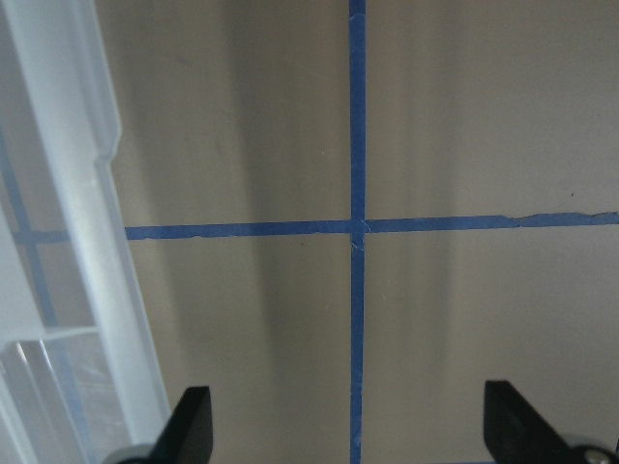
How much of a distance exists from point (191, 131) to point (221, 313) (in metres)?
0.140

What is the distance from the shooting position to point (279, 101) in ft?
0.946

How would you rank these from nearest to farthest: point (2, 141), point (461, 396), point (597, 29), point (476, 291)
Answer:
1. point (597, 29)
2. point (2, 141)
3. point (476, 291)
4. point (461, 396)

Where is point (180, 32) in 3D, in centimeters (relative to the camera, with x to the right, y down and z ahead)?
(-8.0, -12.1, 27.2)

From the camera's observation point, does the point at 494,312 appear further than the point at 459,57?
Yes

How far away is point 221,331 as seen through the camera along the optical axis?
0.354 metres

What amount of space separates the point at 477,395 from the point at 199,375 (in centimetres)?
23.3

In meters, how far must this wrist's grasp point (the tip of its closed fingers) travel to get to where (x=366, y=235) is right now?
0.174

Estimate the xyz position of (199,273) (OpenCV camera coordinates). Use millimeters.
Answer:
(-83, 31, 334)

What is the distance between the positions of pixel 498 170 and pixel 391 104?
0.087 metres

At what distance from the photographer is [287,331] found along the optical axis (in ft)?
1.161

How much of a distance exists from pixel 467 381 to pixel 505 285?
92 mm

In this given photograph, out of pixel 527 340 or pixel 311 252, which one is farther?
pixel 527 340

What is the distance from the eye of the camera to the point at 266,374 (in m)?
0.370

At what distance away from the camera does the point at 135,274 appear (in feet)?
1.096

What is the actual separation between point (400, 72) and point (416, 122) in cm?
3.3

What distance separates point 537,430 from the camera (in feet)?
0.372

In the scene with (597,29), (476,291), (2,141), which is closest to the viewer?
(597,29)

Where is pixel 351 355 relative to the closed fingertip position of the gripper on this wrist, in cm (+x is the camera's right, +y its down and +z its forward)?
(2.1, 4.2, 20.3)

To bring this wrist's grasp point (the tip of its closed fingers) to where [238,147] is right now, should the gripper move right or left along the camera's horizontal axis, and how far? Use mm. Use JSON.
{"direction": "left", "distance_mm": 60}

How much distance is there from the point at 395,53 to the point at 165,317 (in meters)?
0.251

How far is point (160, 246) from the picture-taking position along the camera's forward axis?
1.069ft

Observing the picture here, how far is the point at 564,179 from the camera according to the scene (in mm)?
308

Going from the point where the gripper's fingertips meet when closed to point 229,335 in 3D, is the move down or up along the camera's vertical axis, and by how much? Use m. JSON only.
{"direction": "down", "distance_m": 0.025}

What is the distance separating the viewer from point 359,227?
1.054 ft

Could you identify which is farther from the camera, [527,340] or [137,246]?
[527,340]

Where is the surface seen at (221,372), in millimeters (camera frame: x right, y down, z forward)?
(-74, 115, 369)
